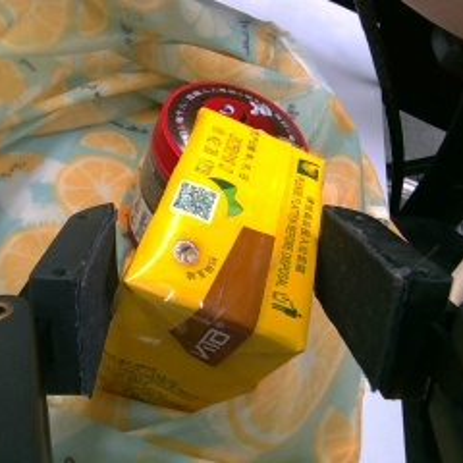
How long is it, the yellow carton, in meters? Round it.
0.08
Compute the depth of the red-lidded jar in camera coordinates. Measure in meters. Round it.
0.18
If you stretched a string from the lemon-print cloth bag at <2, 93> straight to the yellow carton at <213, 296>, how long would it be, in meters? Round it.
0.16
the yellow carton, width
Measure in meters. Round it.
0.04
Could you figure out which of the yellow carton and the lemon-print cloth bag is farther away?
lemon-print cloth bag
